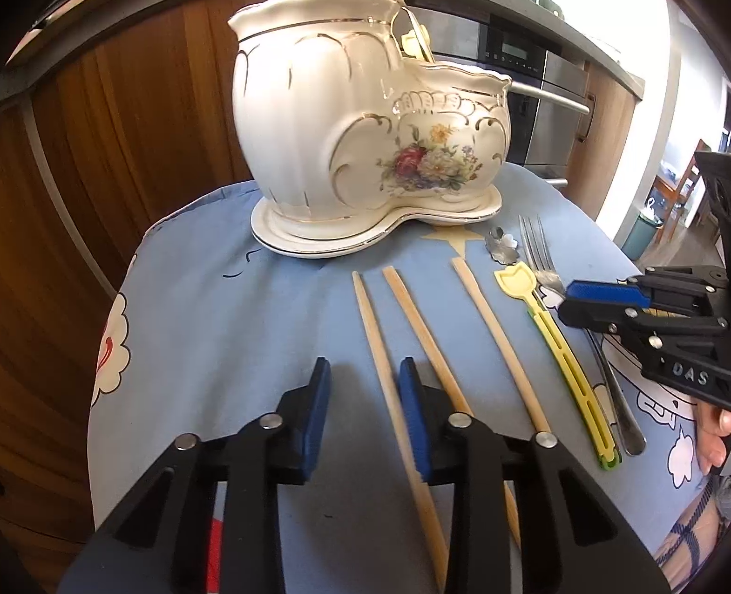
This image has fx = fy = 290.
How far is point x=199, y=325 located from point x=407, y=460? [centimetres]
12.2 centimetres

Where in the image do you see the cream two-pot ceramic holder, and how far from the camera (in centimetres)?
x=367, y=133, 11.1 centimetres

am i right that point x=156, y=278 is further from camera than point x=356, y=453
Yes

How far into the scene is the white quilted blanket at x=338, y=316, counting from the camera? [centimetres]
I can't answer that: there isn't a white quilted blanket in the photo.

